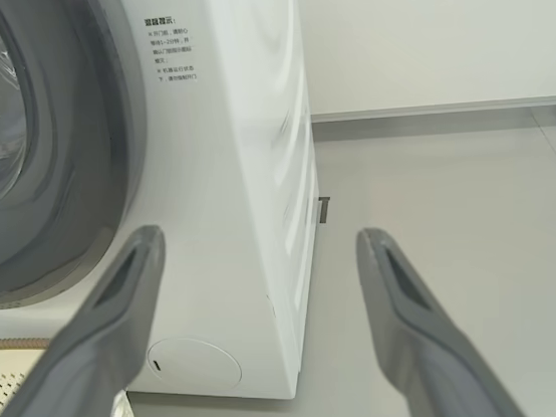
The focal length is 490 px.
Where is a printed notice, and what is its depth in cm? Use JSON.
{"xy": [168, 37], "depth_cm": 33.1}
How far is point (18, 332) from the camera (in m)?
0.556
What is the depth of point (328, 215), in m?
0.866
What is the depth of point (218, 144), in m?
0.370
